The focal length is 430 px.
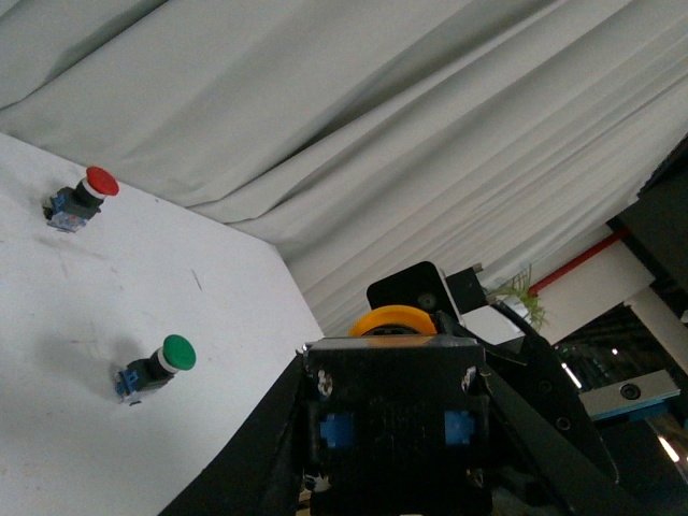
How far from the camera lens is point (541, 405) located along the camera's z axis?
0.518ft

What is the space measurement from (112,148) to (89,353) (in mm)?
286

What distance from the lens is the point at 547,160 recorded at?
1154mm

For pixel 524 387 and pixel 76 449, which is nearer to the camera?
pixel 524 387

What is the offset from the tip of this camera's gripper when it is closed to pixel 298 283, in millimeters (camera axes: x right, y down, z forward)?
(-125, 27, 982)

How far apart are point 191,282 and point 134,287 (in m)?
0.120

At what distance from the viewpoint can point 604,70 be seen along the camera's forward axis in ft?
2.805

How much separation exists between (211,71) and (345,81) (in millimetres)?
207

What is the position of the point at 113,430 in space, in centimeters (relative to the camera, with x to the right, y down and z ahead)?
(-20.6, 14.9, 37.9)

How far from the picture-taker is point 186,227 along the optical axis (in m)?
0.721

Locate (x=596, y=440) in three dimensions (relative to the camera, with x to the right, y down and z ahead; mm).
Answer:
(87, 61, 146)

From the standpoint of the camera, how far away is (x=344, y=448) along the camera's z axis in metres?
0.076

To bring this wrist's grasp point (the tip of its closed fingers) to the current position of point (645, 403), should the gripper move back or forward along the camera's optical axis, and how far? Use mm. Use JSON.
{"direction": "forward", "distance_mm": 55}

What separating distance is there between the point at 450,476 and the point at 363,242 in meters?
0.953

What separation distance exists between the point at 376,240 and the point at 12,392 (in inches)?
34.50

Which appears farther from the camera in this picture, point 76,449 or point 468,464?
point 76,449

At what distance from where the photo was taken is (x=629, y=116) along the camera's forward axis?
1151 millimetres

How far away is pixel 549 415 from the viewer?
15.5cm

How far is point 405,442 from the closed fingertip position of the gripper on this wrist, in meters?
0.028

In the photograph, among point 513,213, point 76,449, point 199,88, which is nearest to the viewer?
point 76,449

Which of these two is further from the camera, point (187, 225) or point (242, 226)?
point (242, 226)

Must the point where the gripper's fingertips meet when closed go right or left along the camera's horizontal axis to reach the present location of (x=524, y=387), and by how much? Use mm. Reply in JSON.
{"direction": "right", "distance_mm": 60}

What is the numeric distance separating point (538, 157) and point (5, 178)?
42.39 inches

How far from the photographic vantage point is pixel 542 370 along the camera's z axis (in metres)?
0.165

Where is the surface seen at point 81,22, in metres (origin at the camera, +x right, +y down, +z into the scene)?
(-0.249, -0.228, 0.401)

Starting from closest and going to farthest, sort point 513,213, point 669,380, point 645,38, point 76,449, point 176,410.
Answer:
point 669,380
point 76,449
point 176,410
point 645,38
point 513,213

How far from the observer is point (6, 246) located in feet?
1.308
